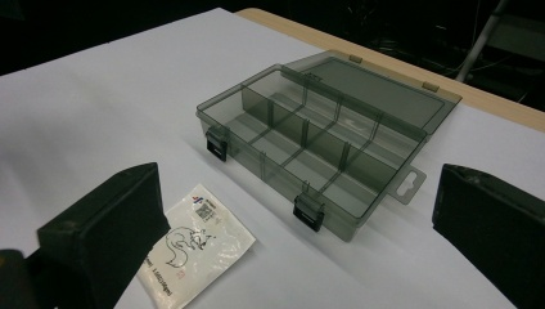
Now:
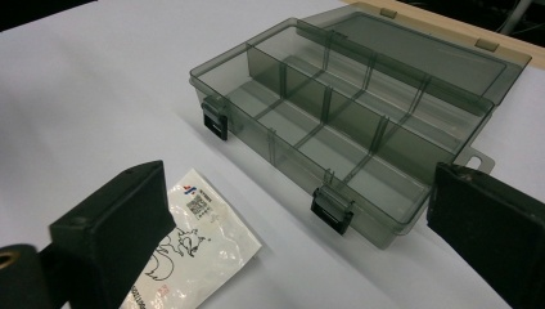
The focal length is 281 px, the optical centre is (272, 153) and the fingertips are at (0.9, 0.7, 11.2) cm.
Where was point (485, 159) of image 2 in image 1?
[420, 173]
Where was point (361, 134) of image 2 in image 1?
[332, 156]
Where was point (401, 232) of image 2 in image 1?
[358, 225]
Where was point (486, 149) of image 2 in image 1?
[422, 166]
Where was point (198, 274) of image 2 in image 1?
[207, 262]
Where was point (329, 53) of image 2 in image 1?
[307, 91]
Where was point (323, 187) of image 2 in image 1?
[301, 194]
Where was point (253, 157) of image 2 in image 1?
[247, 175]
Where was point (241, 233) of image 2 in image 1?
[240, 231]
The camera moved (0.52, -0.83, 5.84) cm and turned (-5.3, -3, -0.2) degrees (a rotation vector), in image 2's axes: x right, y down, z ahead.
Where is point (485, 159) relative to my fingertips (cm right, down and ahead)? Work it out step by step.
In image 1: (420, 173)
Lens distortion: small
Corrected for the turn = (420, 173) rotated by (5.3, 3, 0.2) degrees = (439, 148)
Parallax in x = 439 - 485 = -46 px
Pixels from centre = 439 - 272 = 167 px
Depth = (focal length * move right - pixels from centre * move ahead) / parallax = (281 * 0.52 - 167 * 5.84) / (-46) = (146.12 - 975.28) / (-46) = -829.16 / (-46) = 18.0 cm
Right of the camera: about 13.8 cm
Down from the camera: about 0.3 cm
Offset = (right, down, depth) - fingertips = (13.8, 0.3, 18.0) - (0.9, 0.7, 11.2) = (12.9, -0.4, 6.8) cm
Would closing now pinch that exact spot? no
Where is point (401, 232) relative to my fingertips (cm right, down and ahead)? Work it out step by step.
In image 1: (358, 225)
Lens distortion: small
Corrected for the turn = (358, 225) rotated by (5.3, 3, 0.2) degrees = (372, 199)
Parallax in y = 199 - 232 = -33 px
Pixels from centre = 199 - 153 = 46 px
Depth = (focal length * move down - pixels from centre * move ahead) / parallax = (281 * (-0.83) - 46 * 5.84) / (-33) = (-233.23 - 268.64) / (-33) = -501.87 / (-33) = 15.2 cm
Right of the camera = (x - centre x) * depth / focal length = (401 - 272) * 15.2 / 281 = 7.0 cm
Down from the camera = (y - centre y) * depth / focal length = (232 - 153) * 15.2 / 281 = 4.3 cm
Offset = (right, down, depth) - fingertips = (7.0, 4.3, 15.2) - (0.9, 0.7, 11.2) = (6.1, 3.6, 4.0) cm
Would closing now pinch that exact spot? no
